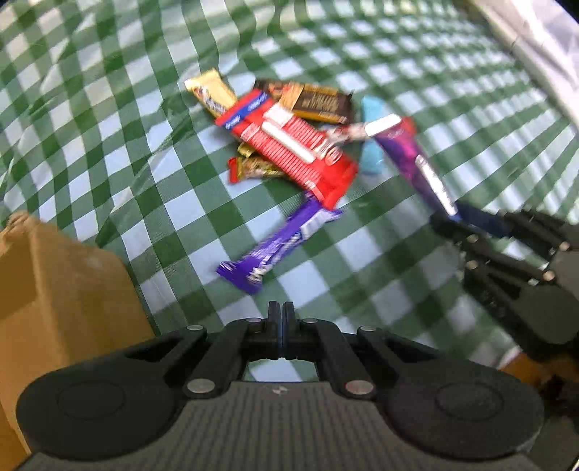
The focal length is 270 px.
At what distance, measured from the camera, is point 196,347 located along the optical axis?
8.4cm

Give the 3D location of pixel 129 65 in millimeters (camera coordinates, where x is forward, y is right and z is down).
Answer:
(244, -193, -222)

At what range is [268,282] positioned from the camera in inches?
8.98

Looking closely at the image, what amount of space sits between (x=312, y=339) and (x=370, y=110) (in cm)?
27.3

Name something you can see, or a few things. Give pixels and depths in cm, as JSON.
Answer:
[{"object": "purple Alpenliebe bar", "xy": [279, 246], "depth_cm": 21.6}, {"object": "brown cardboard box", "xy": [54, 290], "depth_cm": 10.8}, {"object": "small red-gold sweet", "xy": [253, 169], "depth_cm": 24.4}]

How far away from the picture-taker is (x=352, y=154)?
0.261m

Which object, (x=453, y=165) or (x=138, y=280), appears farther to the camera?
(x=453, y=165)

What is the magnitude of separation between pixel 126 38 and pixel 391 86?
0.344 meters

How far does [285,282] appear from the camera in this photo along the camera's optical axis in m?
0.228

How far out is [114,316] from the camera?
165 millimetres

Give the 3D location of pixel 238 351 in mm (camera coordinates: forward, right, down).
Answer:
(80, -14, 35)

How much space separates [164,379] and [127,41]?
36.5cm

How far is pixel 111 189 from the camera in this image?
0.807ft

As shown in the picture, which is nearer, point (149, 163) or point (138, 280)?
point (138, 280)

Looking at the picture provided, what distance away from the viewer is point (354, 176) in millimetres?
251

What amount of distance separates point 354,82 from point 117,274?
0.337 m

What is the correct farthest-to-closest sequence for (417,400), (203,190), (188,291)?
(203,190), (188,291), (417,400)

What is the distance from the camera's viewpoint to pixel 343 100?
0.865 ft
